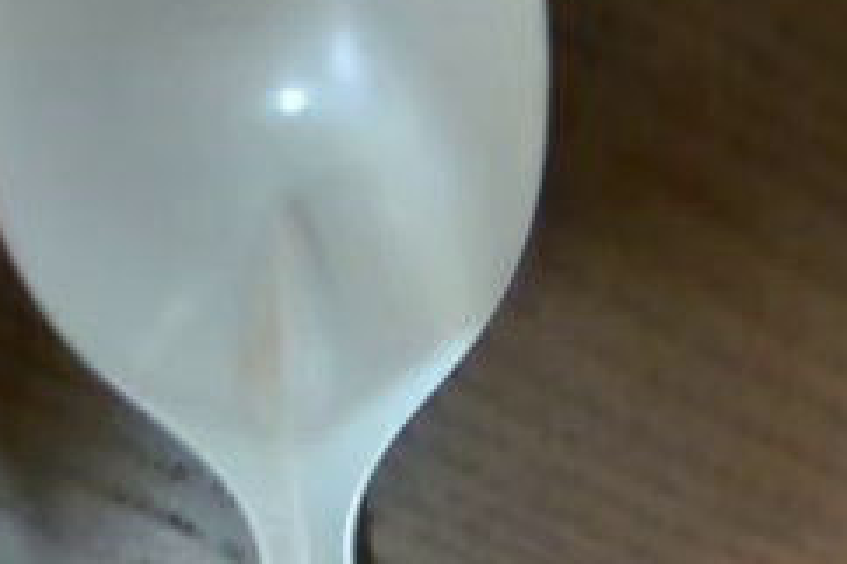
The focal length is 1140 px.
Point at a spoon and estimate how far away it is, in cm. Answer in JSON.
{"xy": [250, 19], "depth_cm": 7.9}
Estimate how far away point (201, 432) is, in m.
0.086
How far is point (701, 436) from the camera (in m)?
0.100
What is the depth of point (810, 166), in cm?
9.0
